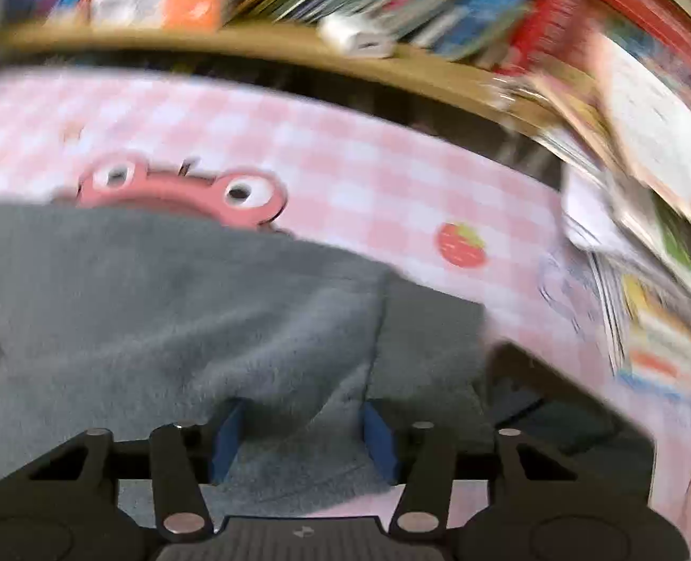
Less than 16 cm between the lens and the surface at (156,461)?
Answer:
yep
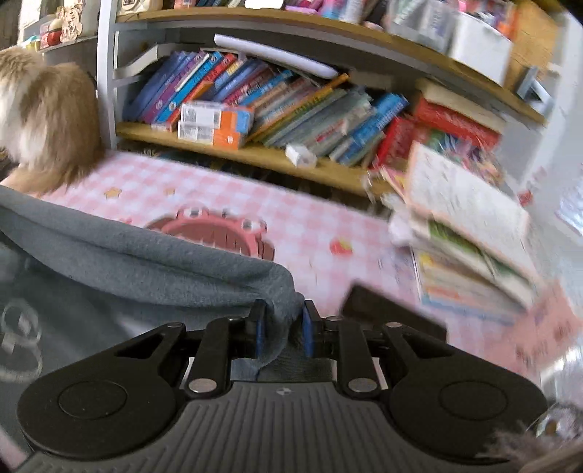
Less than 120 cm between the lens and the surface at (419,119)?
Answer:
yep
